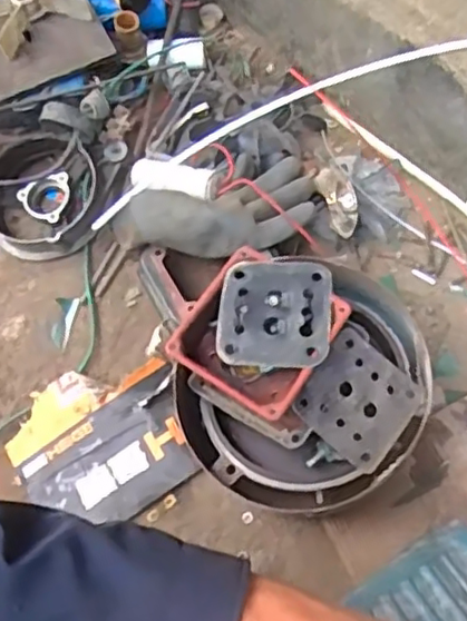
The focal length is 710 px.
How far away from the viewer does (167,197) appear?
0.656 meters

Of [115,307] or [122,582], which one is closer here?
[122,582]

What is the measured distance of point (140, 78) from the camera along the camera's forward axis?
0.770m

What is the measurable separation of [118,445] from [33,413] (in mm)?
95

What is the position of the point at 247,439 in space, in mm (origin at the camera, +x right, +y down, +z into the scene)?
(12, 99, 565)

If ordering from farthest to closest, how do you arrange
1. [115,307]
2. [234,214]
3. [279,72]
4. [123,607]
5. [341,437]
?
[279,72]
[115,307]
[234,214]
[341,437]
[123,607]

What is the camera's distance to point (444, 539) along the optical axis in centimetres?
43.5

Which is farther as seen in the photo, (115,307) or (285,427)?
(115,307)

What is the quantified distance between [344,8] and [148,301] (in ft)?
1.113

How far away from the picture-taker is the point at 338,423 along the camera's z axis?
53.1 cm

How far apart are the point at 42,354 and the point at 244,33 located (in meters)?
0.442

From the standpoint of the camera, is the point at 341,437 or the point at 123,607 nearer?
the point at 123,607

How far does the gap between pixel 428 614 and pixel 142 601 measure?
0.513ft

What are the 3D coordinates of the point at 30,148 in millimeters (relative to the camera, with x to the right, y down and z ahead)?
(-220, -177, 782)

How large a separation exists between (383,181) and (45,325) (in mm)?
365

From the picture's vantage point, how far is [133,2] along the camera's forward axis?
2.593 feet

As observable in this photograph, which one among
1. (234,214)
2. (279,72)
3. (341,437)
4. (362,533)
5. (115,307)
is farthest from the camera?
(279,72)

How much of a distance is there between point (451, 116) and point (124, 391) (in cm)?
38.4

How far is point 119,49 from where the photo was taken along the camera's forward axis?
816 millimetres

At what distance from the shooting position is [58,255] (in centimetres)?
74.2

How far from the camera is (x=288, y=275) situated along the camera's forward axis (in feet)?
1.831

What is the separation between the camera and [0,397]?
2.316 ft

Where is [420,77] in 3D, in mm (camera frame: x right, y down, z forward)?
(165, -206, 606)
